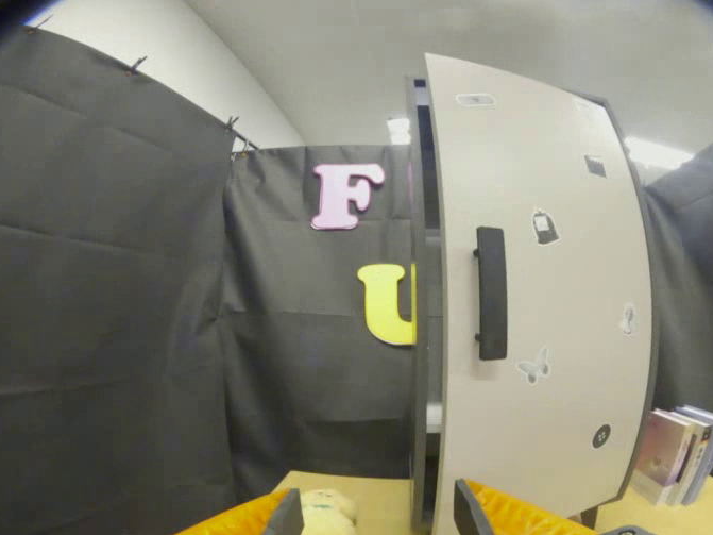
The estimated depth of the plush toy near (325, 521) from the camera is 440 mm.
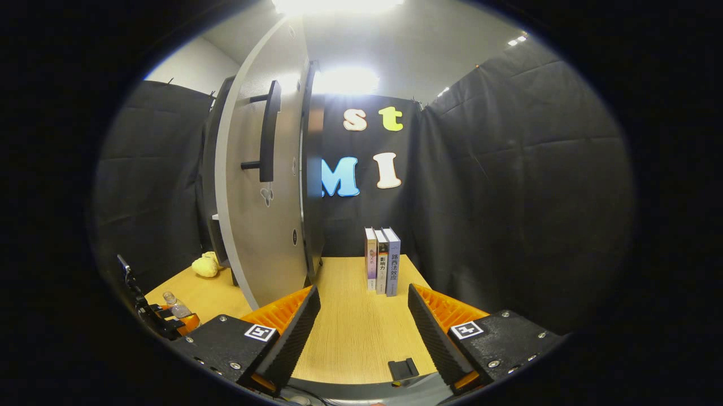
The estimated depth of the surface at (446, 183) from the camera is 996 mm.
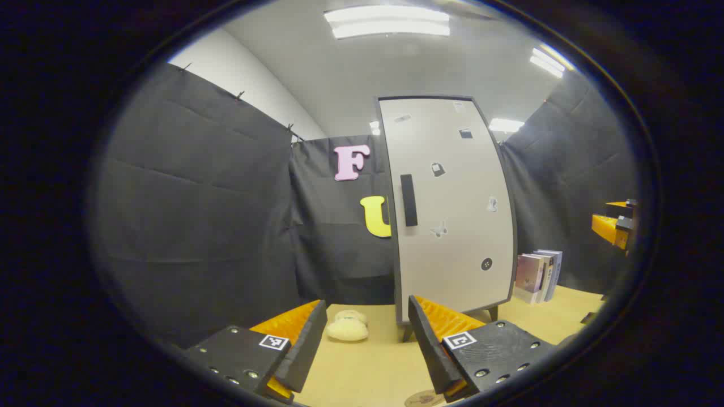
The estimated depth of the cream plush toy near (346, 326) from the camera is 479 mm.
